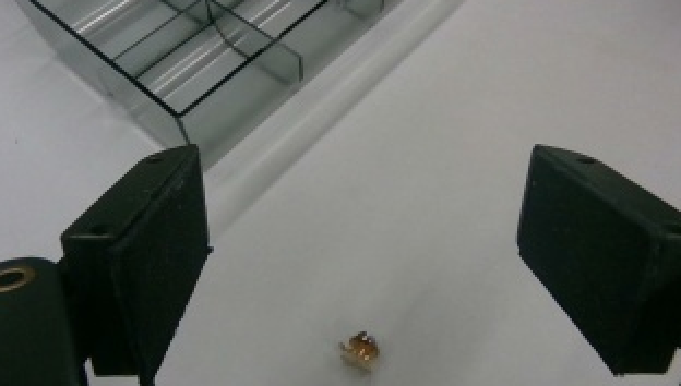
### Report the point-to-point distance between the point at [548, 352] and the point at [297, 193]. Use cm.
11.3 cm

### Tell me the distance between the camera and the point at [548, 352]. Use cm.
17.0 cm

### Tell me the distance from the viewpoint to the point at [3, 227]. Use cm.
19.3 cm

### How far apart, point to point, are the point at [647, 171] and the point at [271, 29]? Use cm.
18.9 cm

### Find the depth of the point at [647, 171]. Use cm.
20.7 cm

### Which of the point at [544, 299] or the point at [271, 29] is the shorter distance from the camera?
the point at [544, 299]

